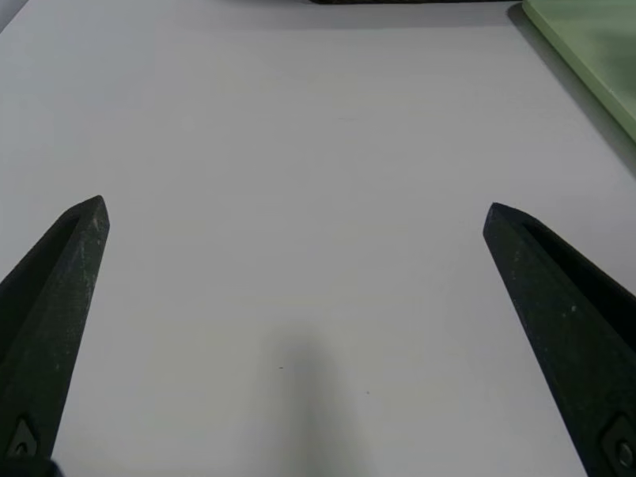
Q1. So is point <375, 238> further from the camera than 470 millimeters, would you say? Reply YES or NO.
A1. NO

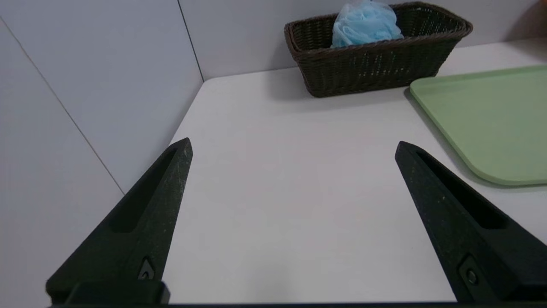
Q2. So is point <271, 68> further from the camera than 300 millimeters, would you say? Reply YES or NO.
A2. YES

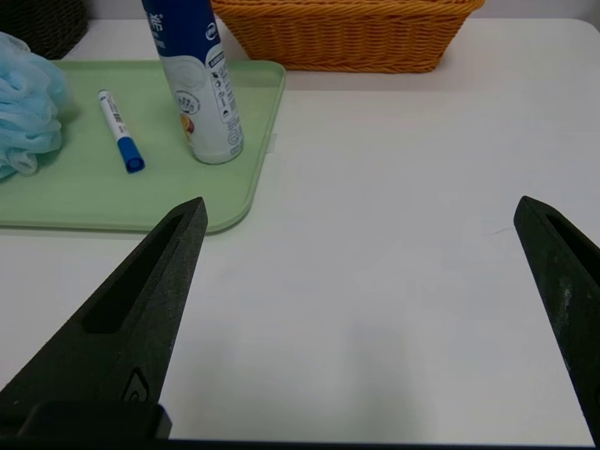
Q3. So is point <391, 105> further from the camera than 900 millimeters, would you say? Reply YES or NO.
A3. NO

